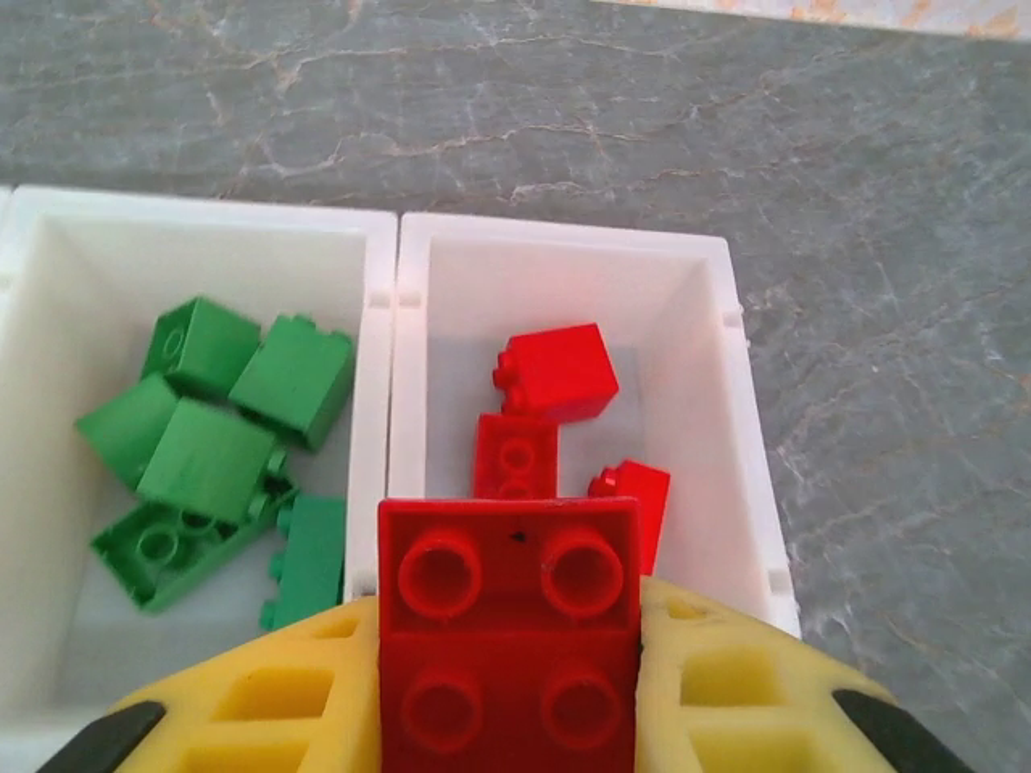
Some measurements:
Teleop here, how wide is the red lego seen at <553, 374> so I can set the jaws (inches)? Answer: Approx. 1.9 inches.
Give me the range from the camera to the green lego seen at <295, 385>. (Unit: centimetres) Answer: Approx. 23.4 centimetres.
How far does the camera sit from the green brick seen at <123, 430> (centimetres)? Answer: Approx. 22.0 centimetres.
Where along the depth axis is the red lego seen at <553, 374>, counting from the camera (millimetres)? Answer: Approx. 251 millimetres.
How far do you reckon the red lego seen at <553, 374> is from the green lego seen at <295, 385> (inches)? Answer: Approx. 3.9 inches.
